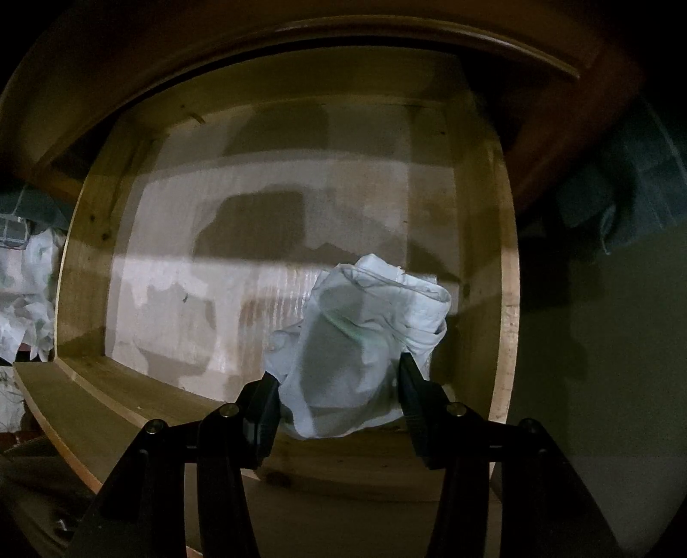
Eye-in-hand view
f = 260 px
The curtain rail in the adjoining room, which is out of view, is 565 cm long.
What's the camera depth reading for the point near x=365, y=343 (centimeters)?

About 10.6 cm

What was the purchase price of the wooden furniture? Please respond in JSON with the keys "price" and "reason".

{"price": null, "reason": "The price cannot be determined from the photo."}

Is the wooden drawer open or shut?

It is open.

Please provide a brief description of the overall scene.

The photo looks down into a wooden compartment in a piece of brown furniture, in dim light. Two black gripper fingers extend from the bottom of the view on either side of a bundle of pale fabric. Dark shadows fall across the otherwise bare base of the compartment.

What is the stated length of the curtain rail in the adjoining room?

565 cm

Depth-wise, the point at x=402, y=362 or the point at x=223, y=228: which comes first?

The point at x=402, y=362

